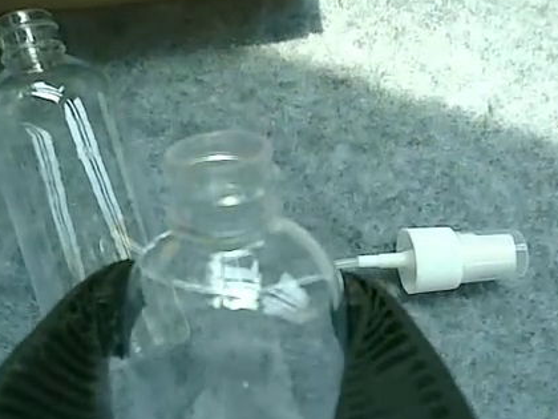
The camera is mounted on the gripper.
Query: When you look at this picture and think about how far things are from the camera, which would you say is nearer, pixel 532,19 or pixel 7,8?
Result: Pixel 7,8
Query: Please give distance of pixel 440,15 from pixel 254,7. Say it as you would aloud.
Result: Seven centimetres
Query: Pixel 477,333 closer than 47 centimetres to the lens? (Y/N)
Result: Y
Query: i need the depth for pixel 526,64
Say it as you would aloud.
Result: Twenty-three centimetres
